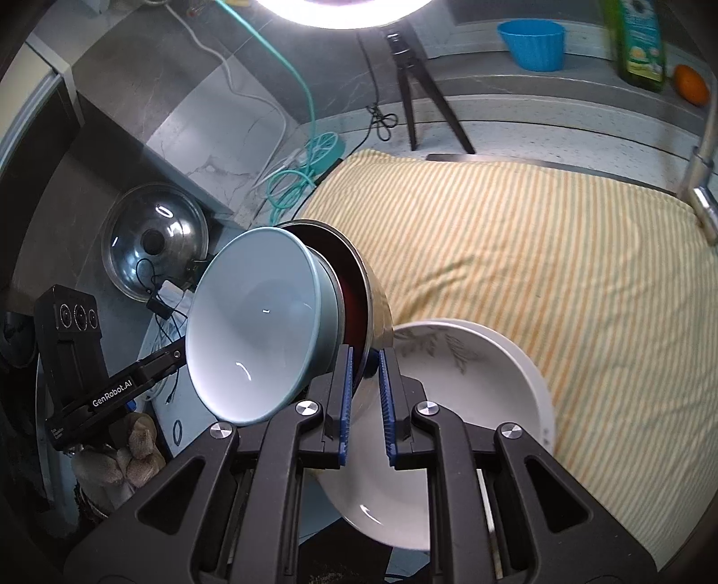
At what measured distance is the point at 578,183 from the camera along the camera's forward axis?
0.729 ft

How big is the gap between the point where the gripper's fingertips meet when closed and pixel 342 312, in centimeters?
2.5

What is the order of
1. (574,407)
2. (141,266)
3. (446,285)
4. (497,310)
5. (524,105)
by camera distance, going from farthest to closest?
(141,266) > (524,105) > (446,285) > (497,310) > (574,407)

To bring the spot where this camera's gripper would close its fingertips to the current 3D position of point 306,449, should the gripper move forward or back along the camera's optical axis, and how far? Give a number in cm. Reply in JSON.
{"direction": "back", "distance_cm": 6.6}

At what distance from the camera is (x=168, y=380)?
1.759 ft

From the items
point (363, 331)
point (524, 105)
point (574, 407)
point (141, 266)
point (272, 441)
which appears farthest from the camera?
point (141, 266)

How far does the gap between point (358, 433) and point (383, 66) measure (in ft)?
1.744

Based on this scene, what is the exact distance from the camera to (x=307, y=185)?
1.764 feet

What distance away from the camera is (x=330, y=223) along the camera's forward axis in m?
0.390

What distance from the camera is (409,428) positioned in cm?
7.2

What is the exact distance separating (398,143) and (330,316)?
438 millimetres

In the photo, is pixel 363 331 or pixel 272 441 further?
pixel 363 331

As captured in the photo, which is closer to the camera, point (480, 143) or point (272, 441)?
point (272, 441)

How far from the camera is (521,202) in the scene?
0.252 meters

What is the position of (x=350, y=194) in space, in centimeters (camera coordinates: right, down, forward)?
(-1.4, -13.3, 39.7)

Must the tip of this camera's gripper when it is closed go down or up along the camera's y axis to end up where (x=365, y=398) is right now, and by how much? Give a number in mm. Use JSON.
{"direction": "down", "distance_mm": 22}

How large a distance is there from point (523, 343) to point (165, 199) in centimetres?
77.8

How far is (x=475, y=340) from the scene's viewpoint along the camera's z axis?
0.178m

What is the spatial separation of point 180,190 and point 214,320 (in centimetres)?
60.0

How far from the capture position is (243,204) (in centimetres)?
57.5

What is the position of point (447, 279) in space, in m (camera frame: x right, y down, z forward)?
(0.085, -0.005, 0.260)

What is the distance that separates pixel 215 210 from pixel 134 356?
0.524 m

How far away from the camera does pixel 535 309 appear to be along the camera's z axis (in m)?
0.204

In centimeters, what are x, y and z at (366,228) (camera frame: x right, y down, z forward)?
(0.9, -7.1, 35.0)

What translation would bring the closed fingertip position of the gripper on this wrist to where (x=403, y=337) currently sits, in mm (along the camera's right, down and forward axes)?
(33, 5, 82)

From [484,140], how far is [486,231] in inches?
7.95

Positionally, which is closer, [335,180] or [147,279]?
[335,180]
